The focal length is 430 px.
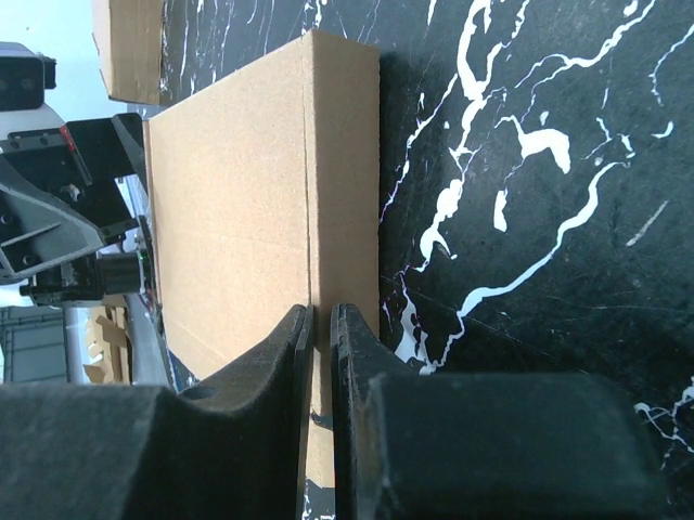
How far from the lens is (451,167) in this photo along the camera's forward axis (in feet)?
0.429

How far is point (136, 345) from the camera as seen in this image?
0.880 m

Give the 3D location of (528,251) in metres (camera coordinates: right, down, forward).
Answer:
(0.047, -0.003, 0.111)

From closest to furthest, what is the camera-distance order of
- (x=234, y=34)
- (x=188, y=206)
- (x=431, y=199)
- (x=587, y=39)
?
(x=587, y=39) < (x=431, y=199) < (x=188, y=206) < (x=234, y=34)

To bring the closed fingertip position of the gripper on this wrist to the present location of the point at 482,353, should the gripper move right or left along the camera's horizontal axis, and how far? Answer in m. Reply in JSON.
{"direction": "right", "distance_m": 0.048}

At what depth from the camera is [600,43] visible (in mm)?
92

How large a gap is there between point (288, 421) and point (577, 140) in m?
0.090

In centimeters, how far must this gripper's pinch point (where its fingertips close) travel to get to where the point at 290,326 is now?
3.2

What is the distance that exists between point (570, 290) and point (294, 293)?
92 mm

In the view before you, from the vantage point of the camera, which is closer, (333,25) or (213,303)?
(333,25)

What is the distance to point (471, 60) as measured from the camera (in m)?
0.121

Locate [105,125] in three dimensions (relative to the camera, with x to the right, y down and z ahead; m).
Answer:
(-0.202, -0.116, 0.352)

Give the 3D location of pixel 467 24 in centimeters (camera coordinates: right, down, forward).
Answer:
(3.4, -6.9, 12.1)

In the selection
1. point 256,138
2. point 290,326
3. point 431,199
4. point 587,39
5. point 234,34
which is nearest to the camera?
point 587,39

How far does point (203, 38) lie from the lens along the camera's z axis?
1.077ft

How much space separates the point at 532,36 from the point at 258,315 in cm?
14.1

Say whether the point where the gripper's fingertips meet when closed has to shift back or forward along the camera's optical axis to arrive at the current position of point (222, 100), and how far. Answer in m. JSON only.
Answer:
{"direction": "forward", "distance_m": 0.039}

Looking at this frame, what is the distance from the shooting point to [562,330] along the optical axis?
10.5 centimetres

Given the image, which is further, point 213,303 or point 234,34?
point 234,34

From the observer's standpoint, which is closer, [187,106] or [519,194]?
[519,194]

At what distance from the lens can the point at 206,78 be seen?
0.329 m

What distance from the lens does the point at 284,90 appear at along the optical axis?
0.484 feet

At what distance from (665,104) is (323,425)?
13.4cm

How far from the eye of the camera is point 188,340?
0.271 meters

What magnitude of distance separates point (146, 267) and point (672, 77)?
0.626 m

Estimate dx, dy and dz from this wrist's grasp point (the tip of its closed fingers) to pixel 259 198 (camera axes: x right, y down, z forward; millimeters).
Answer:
(-27, -43, 22)

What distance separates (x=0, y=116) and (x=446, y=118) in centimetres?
34.4
